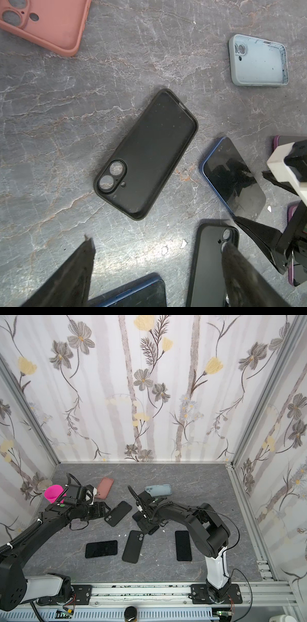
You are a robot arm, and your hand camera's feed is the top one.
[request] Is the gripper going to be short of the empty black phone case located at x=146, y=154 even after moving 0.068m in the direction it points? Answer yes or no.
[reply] Yes
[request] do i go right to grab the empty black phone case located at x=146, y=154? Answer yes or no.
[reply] No
